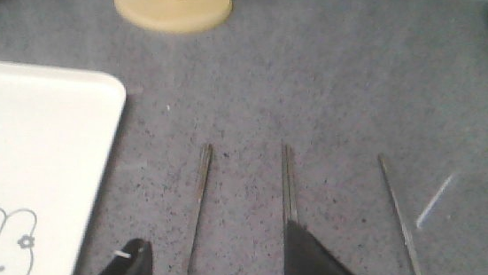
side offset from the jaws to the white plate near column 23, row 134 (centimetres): left: 16.9
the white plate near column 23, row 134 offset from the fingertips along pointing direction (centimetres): 26.1
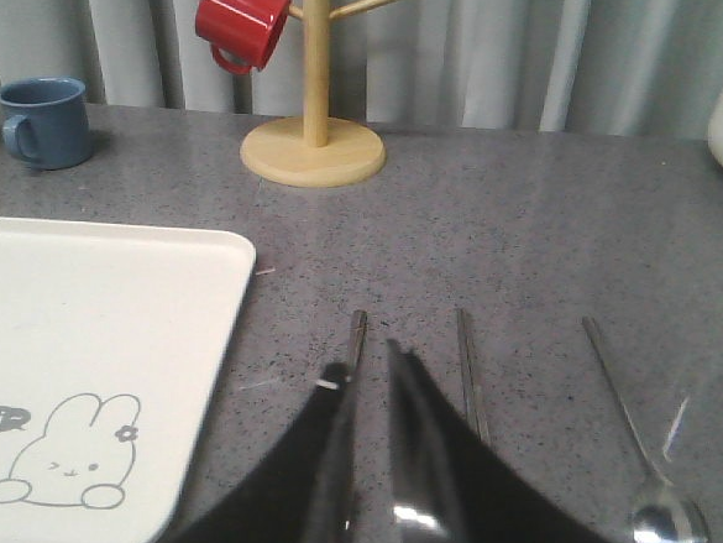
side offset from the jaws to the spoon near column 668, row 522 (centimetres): right: 14.4
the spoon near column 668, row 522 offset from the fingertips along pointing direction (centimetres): 13.4
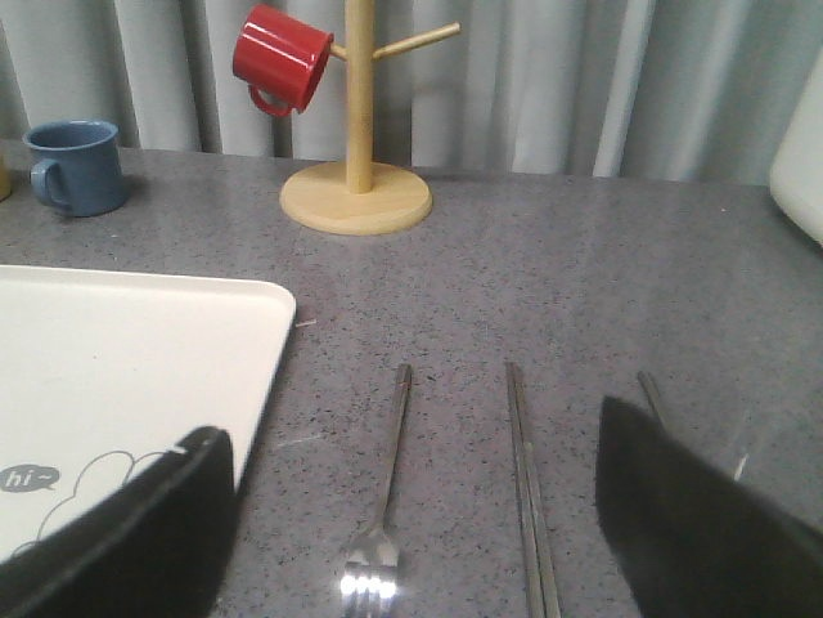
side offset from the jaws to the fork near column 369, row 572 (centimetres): left: 2.2
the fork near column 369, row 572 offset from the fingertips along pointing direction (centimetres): 13.6
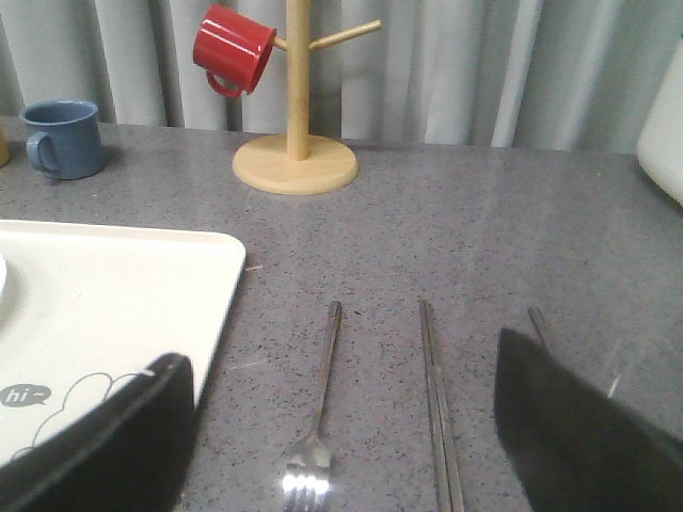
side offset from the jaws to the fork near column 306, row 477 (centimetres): left: 2.2
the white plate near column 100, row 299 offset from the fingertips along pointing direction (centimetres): 27.0
